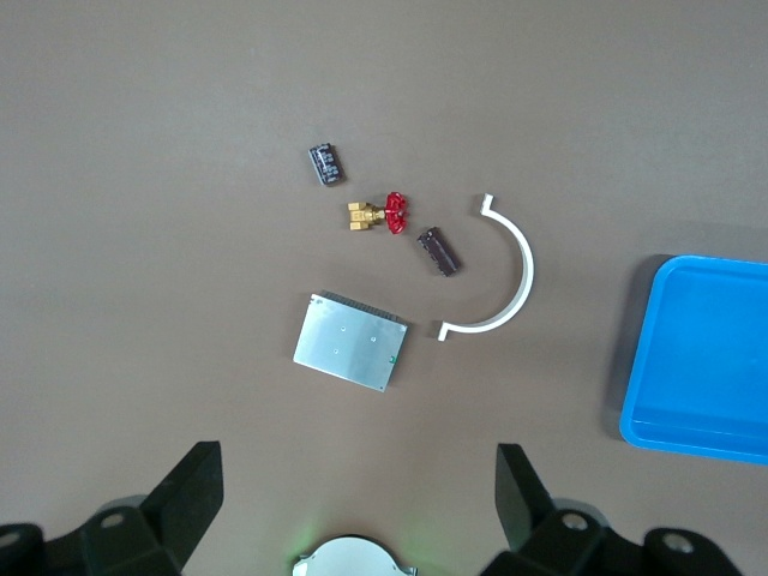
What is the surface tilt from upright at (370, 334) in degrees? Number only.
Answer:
90
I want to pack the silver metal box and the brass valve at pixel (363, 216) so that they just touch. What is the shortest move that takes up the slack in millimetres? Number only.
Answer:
86
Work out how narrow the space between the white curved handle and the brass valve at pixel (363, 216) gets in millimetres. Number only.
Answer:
115
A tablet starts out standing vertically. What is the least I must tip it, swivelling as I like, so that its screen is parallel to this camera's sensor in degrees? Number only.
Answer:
78
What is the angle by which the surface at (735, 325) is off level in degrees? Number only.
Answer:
0
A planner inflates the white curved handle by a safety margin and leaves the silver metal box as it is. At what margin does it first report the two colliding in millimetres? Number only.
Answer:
40
